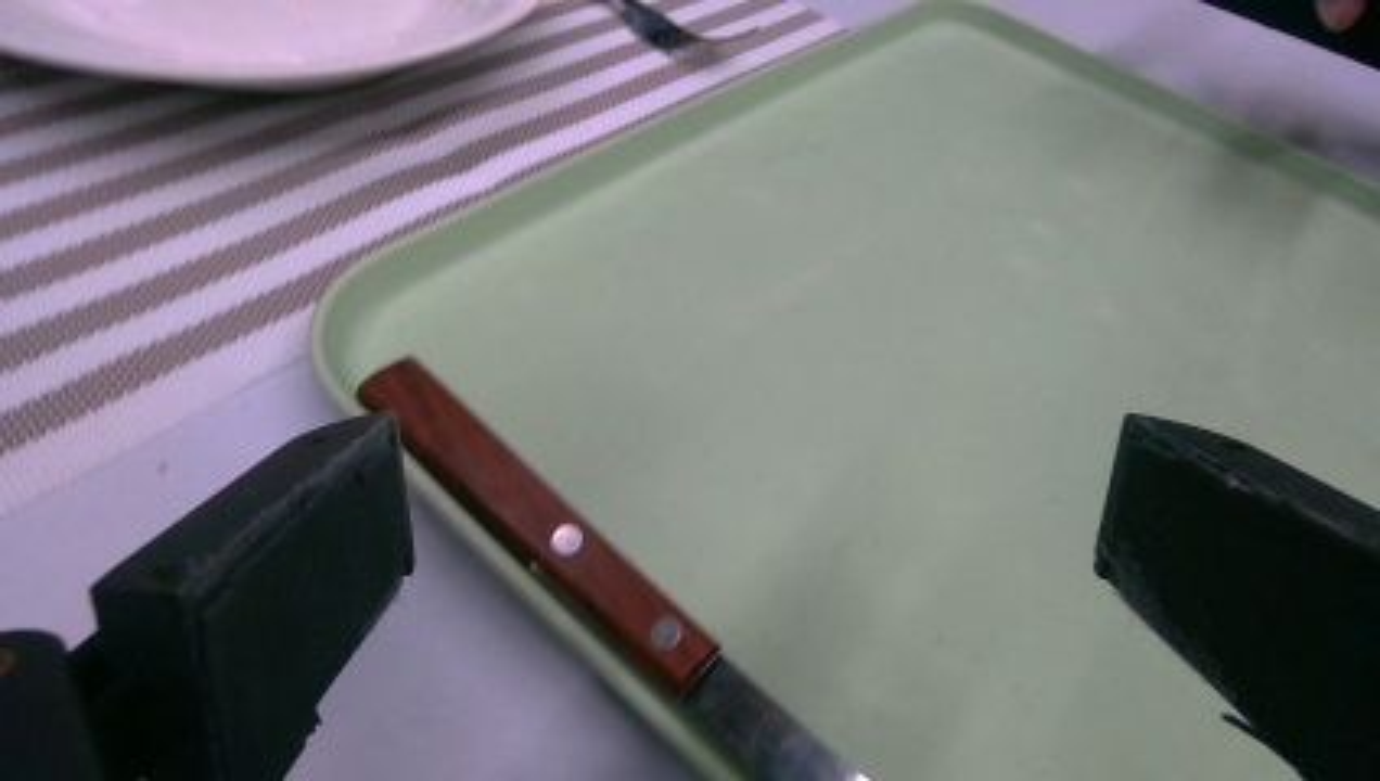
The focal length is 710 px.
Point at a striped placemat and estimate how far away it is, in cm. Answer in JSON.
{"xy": [200, 200], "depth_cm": 20.5}
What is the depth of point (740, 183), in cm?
25.2
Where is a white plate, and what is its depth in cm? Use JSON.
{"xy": [252, 43], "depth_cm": 24.7}
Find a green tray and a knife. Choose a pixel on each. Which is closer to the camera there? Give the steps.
Green tray: at (812, 323), depth ≈ 21.3 cm
Knife: at (554, 541), depth ≈ 13.9 cm
Comparison: 13.9 < 21.3
Answer: knife
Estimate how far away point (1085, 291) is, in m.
0.24
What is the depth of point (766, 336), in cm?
20.6
